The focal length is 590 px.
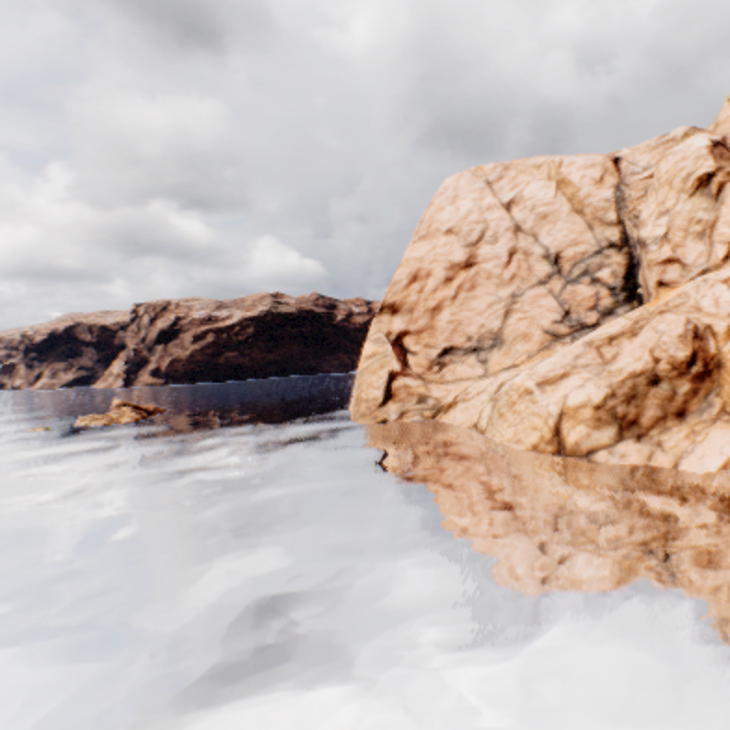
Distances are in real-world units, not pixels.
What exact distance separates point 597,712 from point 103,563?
65.3ft

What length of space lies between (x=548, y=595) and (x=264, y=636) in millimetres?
8554

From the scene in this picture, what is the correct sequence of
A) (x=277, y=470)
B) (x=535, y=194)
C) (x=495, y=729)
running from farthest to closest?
1. (x=535, y=194)
2. (x=277, y=470)
3. (x=495, y=729)

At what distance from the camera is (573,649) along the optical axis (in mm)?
15714

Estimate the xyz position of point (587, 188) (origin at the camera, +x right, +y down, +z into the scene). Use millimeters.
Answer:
(23688, -18736, 58650)

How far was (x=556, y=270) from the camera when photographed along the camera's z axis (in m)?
59.9

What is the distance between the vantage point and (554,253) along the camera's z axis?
6029 cm

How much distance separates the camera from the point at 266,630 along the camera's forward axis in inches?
744

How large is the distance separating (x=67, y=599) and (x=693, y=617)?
20384 millimetres

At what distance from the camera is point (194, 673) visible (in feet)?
56.1

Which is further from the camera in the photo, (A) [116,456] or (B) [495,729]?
(A) [116,456]

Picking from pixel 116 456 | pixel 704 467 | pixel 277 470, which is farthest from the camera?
pixel 116 456

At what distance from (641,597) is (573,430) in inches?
741

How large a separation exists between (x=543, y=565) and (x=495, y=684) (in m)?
6.95

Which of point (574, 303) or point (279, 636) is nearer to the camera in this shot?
point (279, 636)

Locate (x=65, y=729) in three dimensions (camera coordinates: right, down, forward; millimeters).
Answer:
(-6573, 8130, 15586)

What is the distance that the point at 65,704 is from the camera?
16.6 meters

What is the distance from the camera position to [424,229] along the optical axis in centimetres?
6895

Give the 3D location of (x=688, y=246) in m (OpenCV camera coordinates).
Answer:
(25.68, -9.42, 43.23)

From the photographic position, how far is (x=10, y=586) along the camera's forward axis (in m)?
24.8

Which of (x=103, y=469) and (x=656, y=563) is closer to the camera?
(x=656, y=563)

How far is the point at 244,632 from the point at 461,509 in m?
12.0

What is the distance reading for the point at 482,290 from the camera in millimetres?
62950
